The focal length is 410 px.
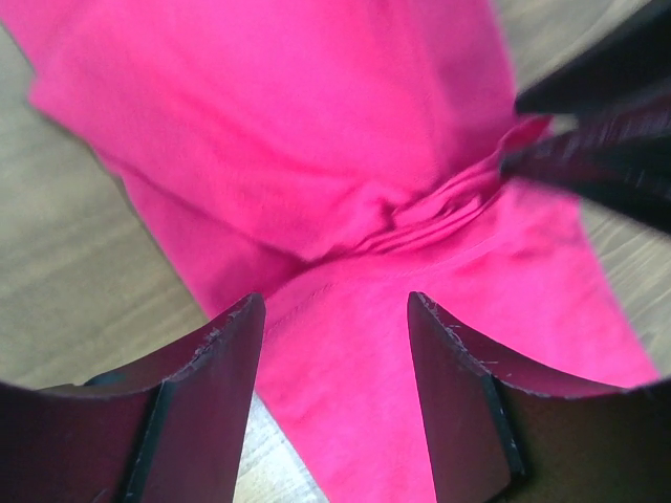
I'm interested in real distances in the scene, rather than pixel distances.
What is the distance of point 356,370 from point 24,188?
16.0 centimetres

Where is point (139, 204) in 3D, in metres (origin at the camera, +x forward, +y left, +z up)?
(0.167, 0.082, 0.018)

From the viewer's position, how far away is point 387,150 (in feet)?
0.644

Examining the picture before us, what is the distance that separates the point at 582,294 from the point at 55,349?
258mm

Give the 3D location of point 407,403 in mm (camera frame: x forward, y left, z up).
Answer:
(204, -36, -79)

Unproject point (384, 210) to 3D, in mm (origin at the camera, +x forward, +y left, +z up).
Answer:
(193, -22, 18)

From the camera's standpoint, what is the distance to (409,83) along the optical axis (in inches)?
8.04

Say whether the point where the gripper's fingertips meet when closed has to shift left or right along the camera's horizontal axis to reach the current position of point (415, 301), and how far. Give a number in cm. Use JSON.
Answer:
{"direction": "right", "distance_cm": 2.8}

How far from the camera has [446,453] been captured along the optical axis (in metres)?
0.097

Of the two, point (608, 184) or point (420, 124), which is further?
point (420, 124)

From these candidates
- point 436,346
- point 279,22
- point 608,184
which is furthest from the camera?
point 279,22

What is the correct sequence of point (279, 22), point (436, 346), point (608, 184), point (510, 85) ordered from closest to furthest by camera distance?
point (436, 346) → point (608, 184) → point (279, 22) → point (510, 85)

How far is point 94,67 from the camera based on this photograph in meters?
0.157

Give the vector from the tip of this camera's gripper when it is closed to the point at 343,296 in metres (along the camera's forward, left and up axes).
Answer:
(0.044, -0.005, -0.005)

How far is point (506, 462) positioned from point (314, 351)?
13.4 centimetres

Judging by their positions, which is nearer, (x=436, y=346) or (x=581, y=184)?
(x=436, y=346)

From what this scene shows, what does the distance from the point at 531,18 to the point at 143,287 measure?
263mm

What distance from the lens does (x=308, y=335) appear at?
189mm

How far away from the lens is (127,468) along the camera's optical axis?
5.8cm

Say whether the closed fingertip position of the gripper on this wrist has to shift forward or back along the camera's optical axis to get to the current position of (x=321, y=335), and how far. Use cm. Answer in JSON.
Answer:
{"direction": "forward", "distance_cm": 4.2}

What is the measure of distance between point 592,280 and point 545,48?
143 millimetres

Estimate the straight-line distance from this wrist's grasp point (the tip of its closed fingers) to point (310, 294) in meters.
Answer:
0.040

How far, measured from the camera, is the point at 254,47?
17.7 centimetres

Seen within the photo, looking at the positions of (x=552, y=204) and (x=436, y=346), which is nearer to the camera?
(x=436, y=346)

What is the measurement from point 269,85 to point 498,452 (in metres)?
0.165

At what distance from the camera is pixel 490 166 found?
0.201 m

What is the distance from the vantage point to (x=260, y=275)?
0.182 metres
